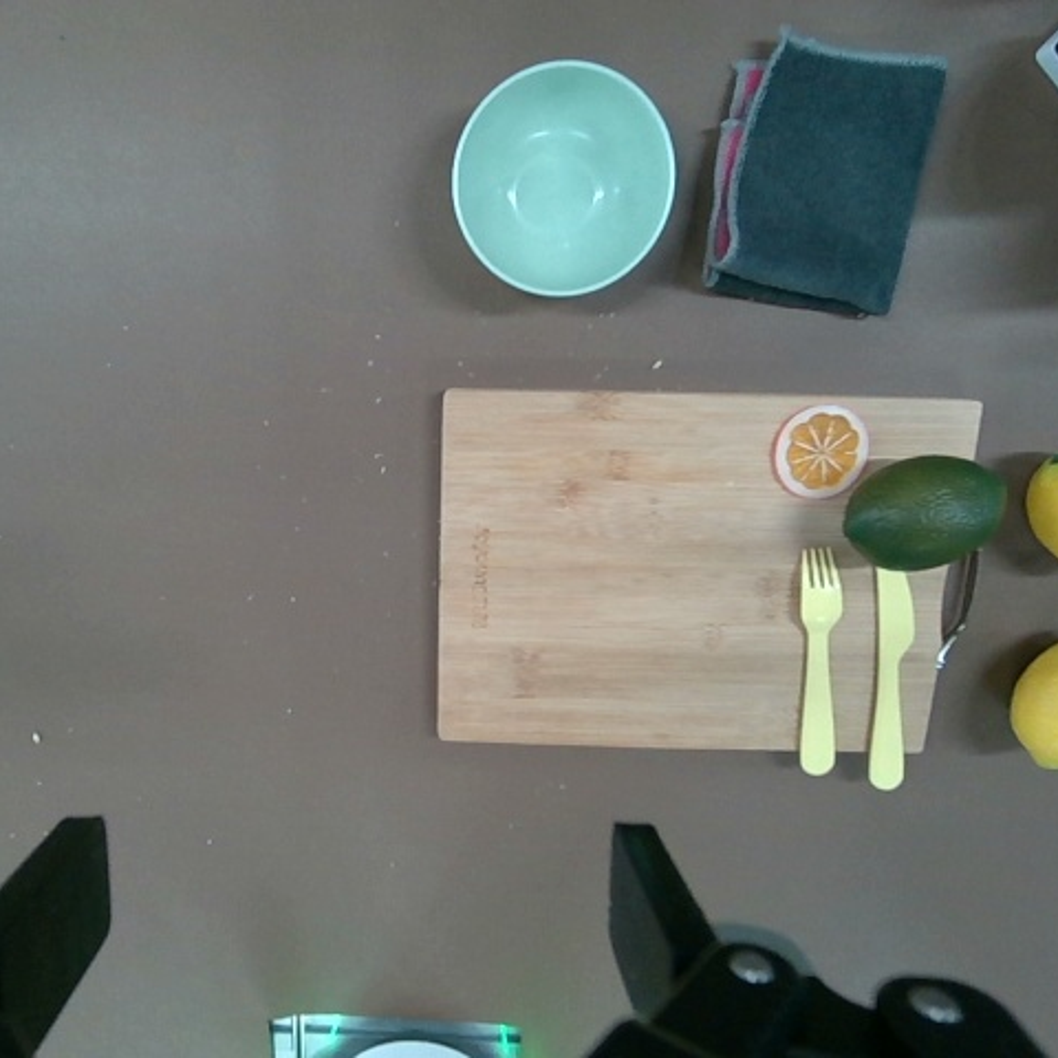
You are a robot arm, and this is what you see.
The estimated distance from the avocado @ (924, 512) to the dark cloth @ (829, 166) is 20 centimeters.
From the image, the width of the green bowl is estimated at 12 centimeters.
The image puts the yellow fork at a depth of 56 centimeters.
